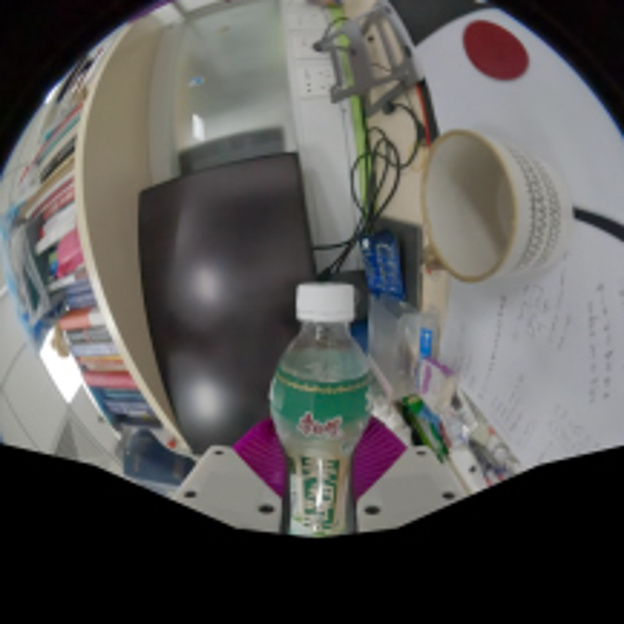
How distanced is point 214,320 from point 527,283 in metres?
0.43

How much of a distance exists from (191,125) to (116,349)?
0.49 meters

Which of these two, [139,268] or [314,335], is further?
[139,268]

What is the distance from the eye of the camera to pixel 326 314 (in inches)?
4.20

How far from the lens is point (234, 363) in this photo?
0.42m

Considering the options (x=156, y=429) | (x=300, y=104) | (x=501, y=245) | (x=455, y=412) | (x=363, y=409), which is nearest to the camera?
(x=363, y=409)

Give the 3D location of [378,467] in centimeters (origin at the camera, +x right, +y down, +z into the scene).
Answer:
(2.7, 6.4, 8.6)

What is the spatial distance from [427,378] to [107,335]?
0.57 metres

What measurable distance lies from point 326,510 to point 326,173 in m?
0.51

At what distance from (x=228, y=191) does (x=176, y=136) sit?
22.8 cm

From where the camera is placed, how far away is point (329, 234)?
499mm

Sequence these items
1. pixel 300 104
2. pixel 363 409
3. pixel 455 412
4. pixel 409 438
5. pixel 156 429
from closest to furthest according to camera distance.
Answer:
pixel 363 409, pixel 455 412, pixel 409 438, pixel 300 104, pixel 156 429

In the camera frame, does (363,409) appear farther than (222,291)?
No

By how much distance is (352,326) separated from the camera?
53.1 cm

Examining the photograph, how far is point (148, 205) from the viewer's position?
0.37m

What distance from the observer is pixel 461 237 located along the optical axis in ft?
0.49

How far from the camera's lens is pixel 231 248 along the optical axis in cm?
39.6

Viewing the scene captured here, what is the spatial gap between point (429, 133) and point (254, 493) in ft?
1.17

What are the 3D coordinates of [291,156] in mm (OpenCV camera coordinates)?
(-37, -273, 382)

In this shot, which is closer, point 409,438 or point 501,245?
point 501,245

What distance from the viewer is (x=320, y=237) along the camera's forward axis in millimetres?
498

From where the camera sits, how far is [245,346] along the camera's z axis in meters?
0.42

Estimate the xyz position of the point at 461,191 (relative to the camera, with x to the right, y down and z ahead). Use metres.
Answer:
(0.105, -0.085, 0.139)
